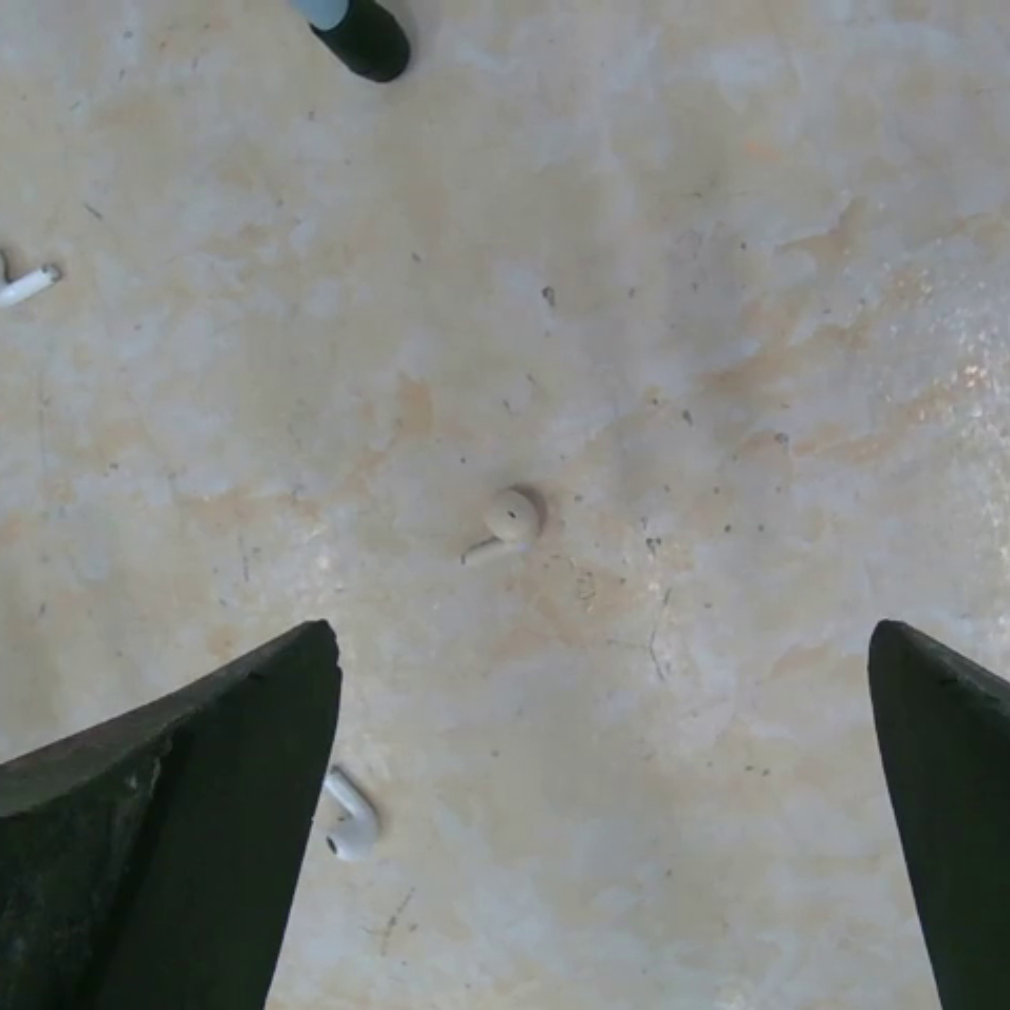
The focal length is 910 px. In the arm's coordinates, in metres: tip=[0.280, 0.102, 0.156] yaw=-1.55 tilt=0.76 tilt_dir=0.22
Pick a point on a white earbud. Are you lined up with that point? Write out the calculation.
White earbud: pixel (356, 821)
Spot straight below the gripper: (690, 519)
Offset right in the picture ~ -0.117 m
Offset up in the picture ~ -0.113 m
Picture right, in the arm's axes = (cos(yaw), sin(yaw)) = (cos(-1.55), sin(-1.55)) = (0.021, -1.000)
Picture up, in the arm's axes = (-sin(yaw), cos(yaw)) = (1.000, 0.021)
Move = offset right * picture right + offset up * picture up = -0.117 * (0.021, -1.000) + (-0.113) * (1.000, 0.021) = (-0.115, 0.115) m
Goal = tip + move = (0.280, 0.102) + (-0.115, 0.115) = (0.165, 0.217) m
Distance to move = sqrt((-0.115)**2 + 0.115**2) = 0.163 m
Lined up (within 0.02 m)? 0.163 >= 0.02, so no
